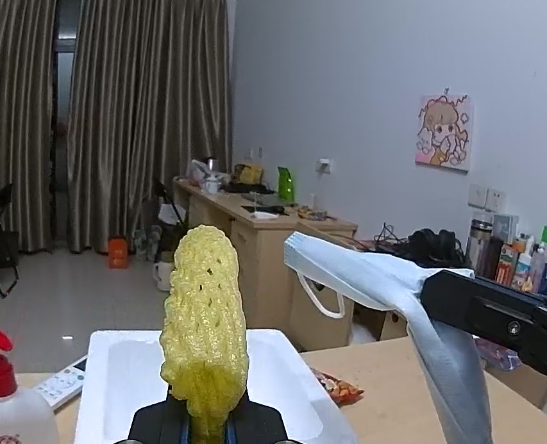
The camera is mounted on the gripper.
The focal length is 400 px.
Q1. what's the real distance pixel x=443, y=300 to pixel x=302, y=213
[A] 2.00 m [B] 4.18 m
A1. A

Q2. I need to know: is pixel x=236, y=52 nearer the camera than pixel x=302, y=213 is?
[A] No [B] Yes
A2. A

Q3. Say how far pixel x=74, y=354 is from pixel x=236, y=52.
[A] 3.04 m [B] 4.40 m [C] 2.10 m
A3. A

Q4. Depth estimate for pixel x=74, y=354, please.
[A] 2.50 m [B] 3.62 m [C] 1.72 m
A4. C

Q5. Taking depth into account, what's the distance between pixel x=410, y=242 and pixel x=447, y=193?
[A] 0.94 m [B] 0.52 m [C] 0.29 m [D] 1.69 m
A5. C

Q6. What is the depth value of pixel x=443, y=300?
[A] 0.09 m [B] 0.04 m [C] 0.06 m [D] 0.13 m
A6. D

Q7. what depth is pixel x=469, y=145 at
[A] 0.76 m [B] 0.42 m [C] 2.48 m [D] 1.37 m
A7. D

